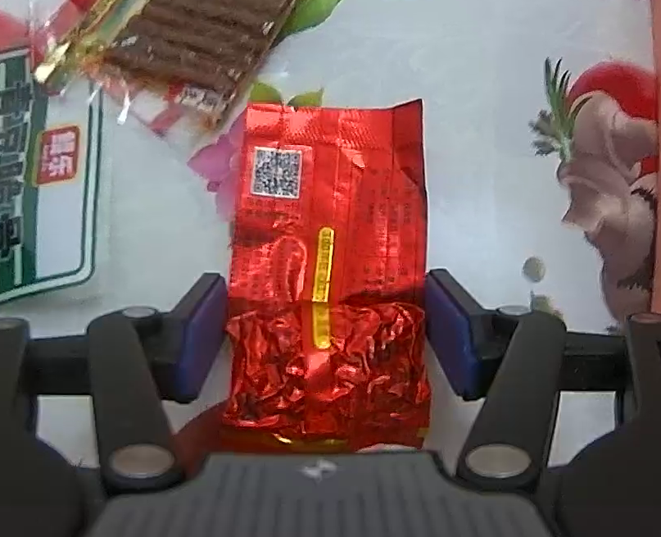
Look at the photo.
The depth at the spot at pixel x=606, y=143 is 19.1 cm.
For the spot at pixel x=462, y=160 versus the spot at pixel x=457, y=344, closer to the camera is the spot at pixel x=457, y=344.
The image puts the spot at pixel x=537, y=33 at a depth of 20.7 cm.
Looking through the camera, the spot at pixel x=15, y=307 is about 17.5 cm away.
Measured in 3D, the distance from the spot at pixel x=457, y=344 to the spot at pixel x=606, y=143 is 11.9 cm.
